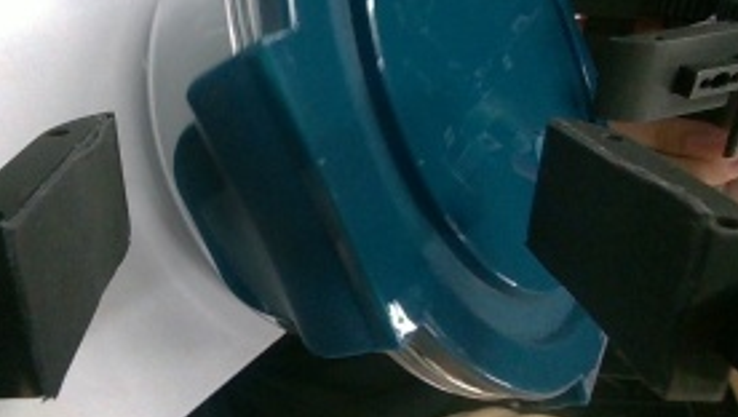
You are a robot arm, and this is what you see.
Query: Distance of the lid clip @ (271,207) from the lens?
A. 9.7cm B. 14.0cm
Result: A.
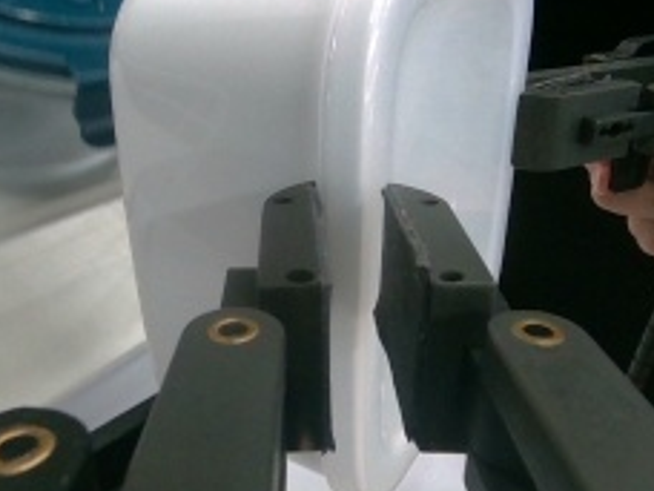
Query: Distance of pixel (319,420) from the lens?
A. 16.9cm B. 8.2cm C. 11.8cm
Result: B.
